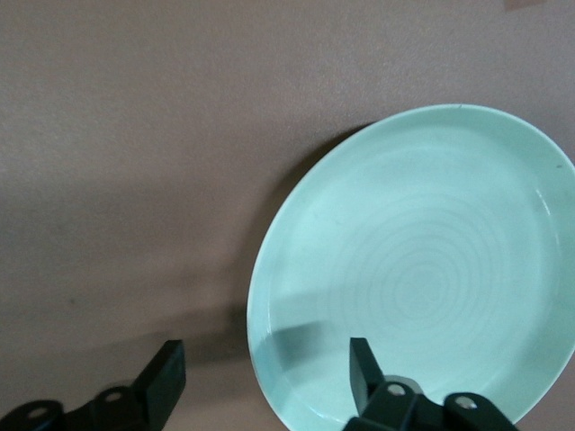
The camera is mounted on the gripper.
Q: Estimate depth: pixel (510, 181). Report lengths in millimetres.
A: 178 mm
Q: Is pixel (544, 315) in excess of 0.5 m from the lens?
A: no
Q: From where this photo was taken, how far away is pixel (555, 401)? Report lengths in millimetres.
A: 218 mm
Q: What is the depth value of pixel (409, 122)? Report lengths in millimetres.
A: 158 mm
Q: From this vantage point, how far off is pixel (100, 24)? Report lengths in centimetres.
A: 13.2 cm
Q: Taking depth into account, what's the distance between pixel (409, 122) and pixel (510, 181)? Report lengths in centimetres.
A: 6.7 cm
